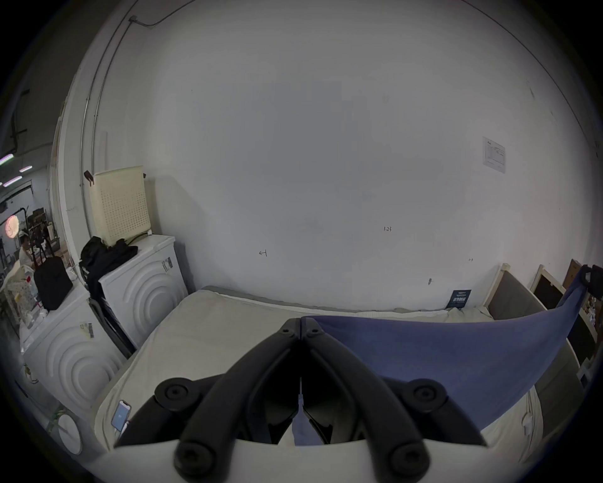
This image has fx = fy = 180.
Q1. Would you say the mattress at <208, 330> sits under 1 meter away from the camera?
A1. yes

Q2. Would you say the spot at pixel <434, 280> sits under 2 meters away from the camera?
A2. yes

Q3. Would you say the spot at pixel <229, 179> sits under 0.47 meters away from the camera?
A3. no

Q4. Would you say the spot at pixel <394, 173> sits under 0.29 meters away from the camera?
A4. no

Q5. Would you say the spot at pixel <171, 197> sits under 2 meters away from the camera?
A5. yes

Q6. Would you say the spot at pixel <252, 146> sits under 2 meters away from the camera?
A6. yes

